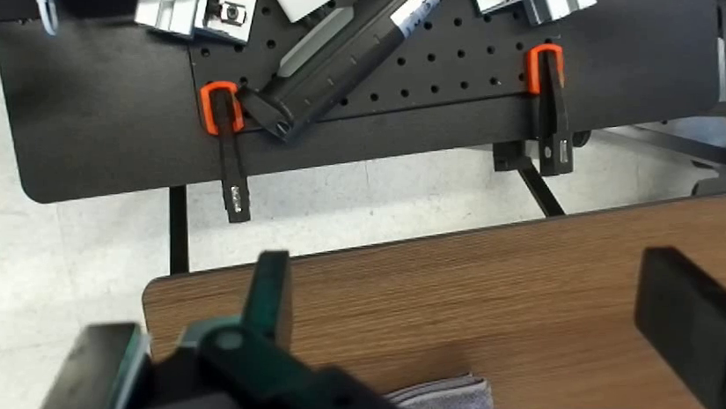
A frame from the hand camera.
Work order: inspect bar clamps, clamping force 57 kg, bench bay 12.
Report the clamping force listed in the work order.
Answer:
The listed clamping force is 57 kg.
Estimate the distance between the camera and the towel near (446, 399). Roughly is fine.
Answer:
67cm.
I'm wondering how far the towel near (446, 399) is from the black perforated bench near (94, 112). Roughly is fine.
Answer:
44cm.
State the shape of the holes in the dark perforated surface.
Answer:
Small and round
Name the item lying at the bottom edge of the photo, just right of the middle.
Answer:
It is a folded grey cloth.
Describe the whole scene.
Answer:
A camera looks down on two work surfaces with a pale floor showing between them. The upper one is dark with a perforated area, black-and-orange clamps and some metal and black items on it, while the lower one has a brown wood-grain finish. Dark parts that probably belong to the gripper reach in from the lower left and the right edge.
